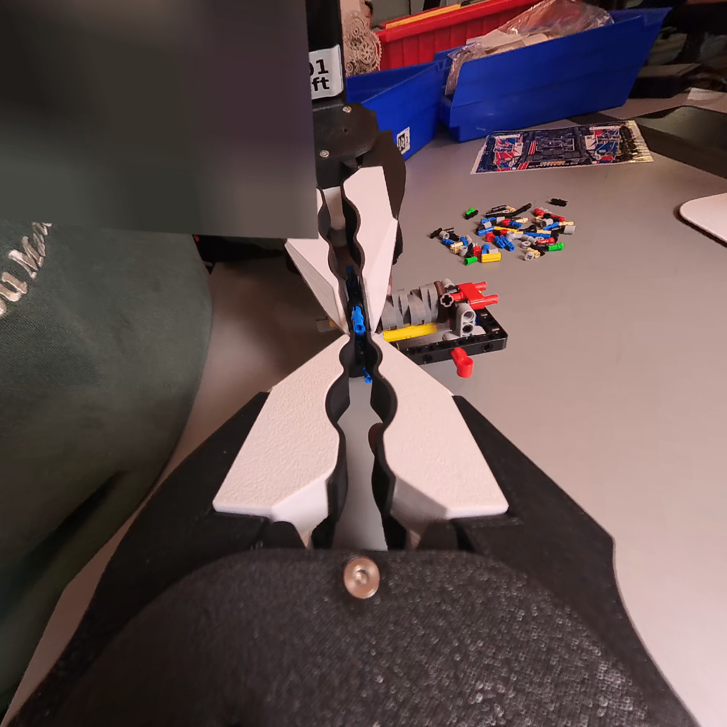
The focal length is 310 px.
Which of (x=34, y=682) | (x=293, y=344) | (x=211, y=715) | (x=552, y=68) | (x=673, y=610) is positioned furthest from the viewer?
(x=552, y=68)

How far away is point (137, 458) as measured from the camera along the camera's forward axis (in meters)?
0.194

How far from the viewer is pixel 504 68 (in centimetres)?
44.6

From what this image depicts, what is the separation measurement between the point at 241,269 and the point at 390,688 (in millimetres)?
399

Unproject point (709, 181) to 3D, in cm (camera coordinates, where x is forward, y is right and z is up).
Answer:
(30.7, 34.8, 18.3)

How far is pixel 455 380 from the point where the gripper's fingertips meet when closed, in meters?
0.086

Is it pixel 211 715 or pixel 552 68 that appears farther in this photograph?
pixel 552 68

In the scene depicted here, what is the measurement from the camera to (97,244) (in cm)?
20.1

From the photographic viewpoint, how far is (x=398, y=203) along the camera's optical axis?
0.562 feet

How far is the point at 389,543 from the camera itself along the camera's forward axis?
15.0 cm

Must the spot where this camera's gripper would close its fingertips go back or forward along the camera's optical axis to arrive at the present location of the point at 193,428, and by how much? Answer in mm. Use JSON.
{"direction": "forward", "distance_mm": 68}

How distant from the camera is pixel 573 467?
157 millimetres

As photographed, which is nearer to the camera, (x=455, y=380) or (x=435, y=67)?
(x=455, y=380)

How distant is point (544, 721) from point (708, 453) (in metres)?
0.185

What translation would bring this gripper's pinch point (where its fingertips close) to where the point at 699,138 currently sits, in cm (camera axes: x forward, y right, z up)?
(22.0, 41.0, 26.0)

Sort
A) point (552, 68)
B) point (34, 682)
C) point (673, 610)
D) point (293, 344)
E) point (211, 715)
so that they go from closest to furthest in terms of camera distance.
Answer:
point (211, 715) → point (673, 610) → point (34, 682) → point (293, 344) → point (552, 68)

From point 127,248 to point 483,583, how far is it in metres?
0.284

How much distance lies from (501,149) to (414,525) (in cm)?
57.6

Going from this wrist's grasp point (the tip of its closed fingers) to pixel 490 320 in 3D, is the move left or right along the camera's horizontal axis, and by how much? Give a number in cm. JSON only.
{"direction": "right", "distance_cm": 7.2}

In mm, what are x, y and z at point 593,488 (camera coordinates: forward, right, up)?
(149, 112, -61)

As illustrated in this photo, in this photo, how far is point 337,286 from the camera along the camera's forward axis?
156 mm

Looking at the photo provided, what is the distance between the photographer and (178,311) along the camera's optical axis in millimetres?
255

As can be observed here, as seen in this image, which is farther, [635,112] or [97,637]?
[635,112]

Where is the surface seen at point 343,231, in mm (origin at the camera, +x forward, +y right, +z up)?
(215, -14, 93)

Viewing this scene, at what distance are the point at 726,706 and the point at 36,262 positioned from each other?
344mm

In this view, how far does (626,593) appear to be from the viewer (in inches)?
4.83

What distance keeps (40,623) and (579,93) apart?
2.675 ft
